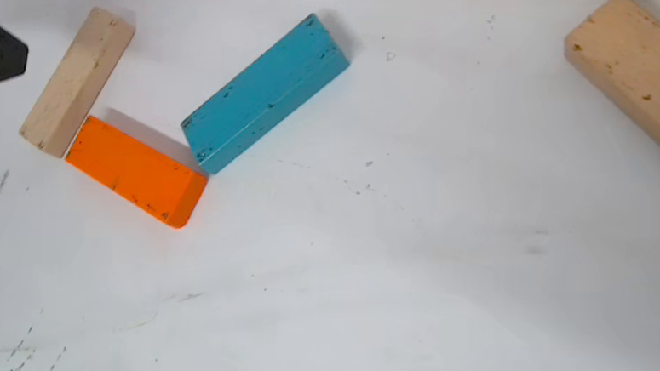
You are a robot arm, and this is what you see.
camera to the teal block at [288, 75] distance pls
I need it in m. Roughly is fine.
0.28 m.
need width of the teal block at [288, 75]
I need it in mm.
32 mm.
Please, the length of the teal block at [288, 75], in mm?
88 mm.
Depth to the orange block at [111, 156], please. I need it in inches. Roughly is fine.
12 in.
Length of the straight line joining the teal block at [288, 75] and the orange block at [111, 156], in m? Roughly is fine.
0.11 m.
